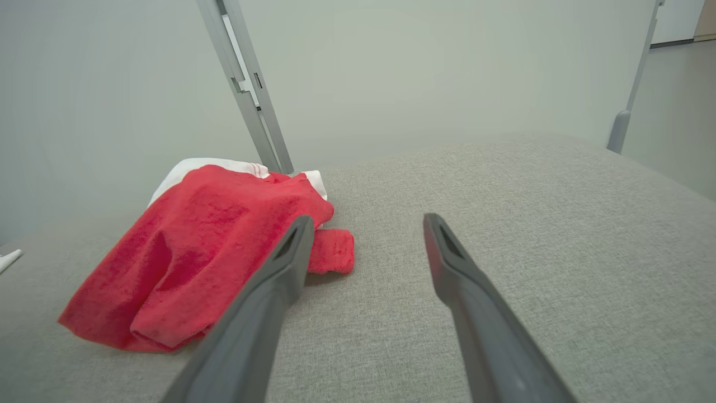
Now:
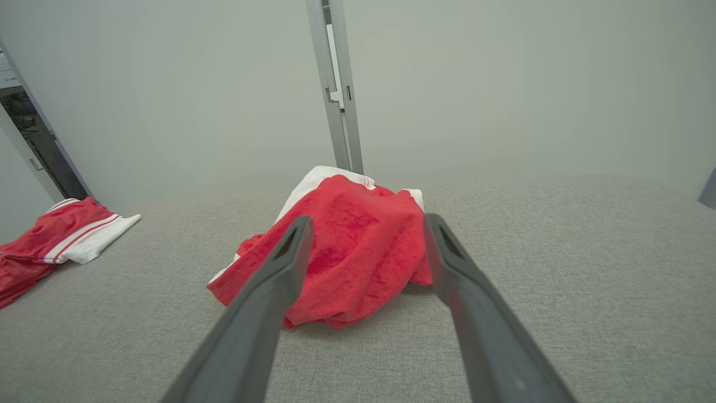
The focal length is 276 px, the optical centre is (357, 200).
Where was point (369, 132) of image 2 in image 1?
[290, 121]
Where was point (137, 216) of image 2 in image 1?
[17, 251]
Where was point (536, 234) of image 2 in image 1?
[444, 199]
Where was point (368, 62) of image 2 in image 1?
[275, 45]
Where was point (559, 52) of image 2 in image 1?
[462, 18]
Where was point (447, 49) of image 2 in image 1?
[354, 24]
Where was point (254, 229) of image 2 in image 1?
hidden
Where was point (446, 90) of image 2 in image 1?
[361, 67]
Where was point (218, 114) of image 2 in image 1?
[115, 121]
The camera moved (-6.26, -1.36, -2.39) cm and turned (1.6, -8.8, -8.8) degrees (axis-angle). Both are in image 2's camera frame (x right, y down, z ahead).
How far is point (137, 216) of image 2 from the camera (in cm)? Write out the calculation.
In image 1: (17, 251)
Lens distortion: too large to triangulate
Estimated depth: about 47.9 cm
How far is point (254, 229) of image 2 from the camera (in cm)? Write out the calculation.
In image 1: hidden, so can't triangulate
Estimated depth: about 39.1 cm
